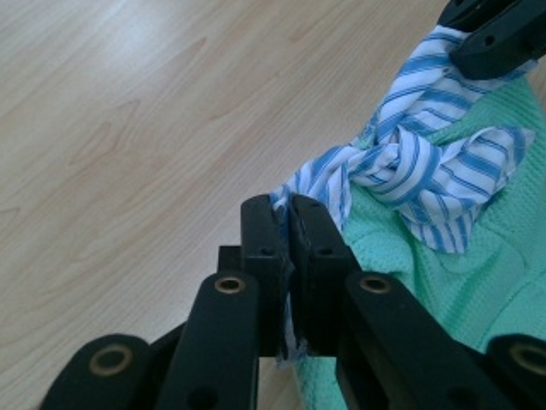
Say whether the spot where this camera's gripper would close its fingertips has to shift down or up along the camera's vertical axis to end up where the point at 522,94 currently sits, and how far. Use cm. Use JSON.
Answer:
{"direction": "up", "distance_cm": 5.1}

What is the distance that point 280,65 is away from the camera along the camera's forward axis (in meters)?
0.259

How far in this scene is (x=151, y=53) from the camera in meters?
0.257

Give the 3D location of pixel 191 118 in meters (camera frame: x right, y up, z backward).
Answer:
(-0.052, 0.055, -0.234)

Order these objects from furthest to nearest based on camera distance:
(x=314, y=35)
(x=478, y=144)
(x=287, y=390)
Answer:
(x=314, y=35), (x=287, y=390), (x=478, y=144)

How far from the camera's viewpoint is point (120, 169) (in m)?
0.214

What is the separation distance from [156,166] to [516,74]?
178mm

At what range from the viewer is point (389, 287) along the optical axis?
0.071m

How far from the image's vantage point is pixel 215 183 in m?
0.215

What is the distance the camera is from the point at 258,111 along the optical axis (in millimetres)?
240

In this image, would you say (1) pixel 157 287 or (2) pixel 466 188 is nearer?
(2) pixel 466 188

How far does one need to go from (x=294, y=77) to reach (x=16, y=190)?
18.9 cm

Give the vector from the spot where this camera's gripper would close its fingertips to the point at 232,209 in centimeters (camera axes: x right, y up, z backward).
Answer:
(-2.3, 0.5, -9.4)

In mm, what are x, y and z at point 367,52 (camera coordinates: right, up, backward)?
(67, 109, -271)

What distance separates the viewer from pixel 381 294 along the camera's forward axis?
69 millimetres

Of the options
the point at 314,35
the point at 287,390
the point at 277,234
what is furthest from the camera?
the point at 314,35

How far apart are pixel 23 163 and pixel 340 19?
243 mm

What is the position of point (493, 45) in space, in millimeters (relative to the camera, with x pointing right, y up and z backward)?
(72, 52, -127)

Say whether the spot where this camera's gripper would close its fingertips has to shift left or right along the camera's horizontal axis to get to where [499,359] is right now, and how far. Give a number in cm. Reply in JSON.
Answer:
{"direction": "right", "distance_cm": 3.4}

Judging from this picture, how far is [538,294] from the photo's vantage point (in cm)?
19.8

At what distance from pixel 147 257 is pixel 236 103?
0.376 feet

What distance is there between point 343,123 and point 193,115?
0.315ft

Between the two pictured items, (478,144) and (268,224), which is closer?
(268,224)

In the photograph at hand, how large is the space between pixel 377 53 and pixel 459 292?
17.3 centimetres

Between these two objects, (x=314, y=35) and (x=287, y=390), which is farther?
(x=314, y=35)

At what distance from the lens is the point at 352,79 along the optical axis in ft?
0.847

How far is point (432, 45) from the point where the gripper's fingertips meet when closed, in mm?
91
